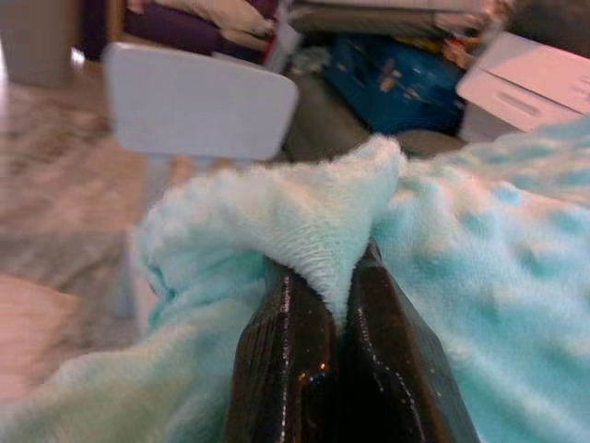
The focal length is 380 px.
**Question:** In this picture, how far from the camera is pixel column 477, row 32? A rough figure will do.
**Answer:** 1.15 meters

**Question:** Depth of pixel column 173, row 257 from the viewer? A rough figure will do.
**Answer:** 0.12 meters

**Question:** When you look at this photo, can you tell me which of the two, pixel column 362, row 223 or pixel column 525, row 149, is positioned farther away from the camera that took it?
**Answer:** pixel column 525, row 149

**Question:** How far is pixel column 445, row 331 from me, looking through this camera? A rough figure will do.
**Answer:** 0.09 meters

